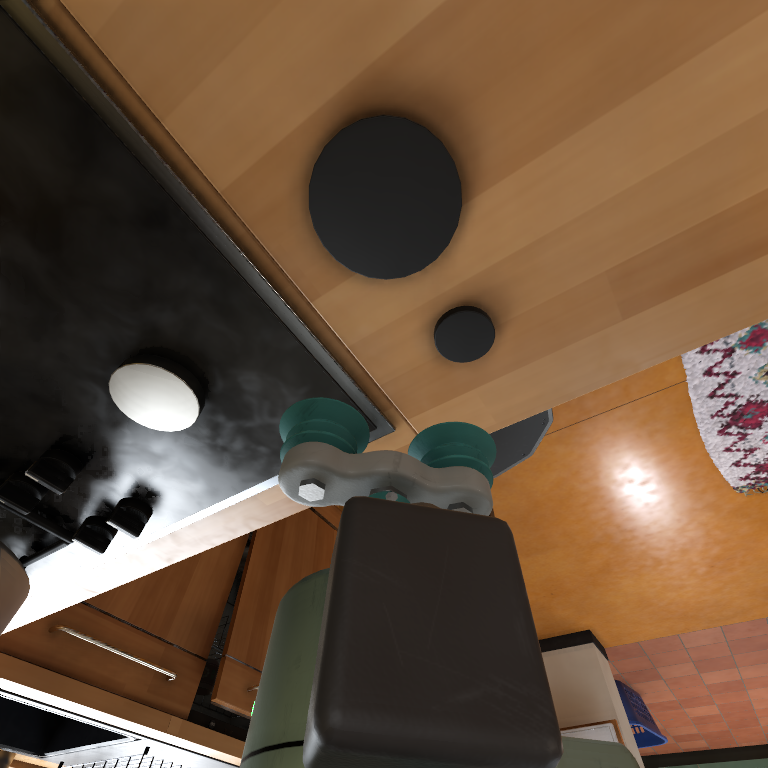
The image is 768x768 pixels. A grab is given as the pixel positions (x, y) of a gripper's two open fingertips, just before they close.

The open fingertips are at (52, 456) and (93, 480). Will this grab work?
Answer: No

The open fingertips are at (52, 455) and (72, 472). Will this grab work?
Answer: No

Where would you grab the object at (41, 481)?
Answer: [[24, 442], [94, 484]]

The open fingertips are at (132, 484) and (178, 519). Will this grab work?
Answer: No

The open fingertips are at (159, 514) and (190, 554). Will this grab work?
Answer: No

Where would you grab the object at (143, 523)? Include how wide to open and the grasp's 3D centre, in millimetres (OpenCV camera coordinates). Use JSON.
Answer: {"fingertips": [[110, 493], [157, 527]], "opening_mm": 57, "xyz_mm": [-236, 120, 391]}

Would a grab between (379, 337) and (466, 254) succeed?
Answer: No

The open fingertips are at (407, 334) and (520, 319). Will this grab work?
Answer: Yes

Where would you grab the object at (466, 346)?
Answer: [[418, 343], [509, 320]]

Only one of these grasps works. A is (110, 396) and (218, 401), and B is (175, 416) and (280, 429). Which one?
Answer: A

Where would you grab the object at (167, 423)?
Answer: [[104, 358], [212, 421]]

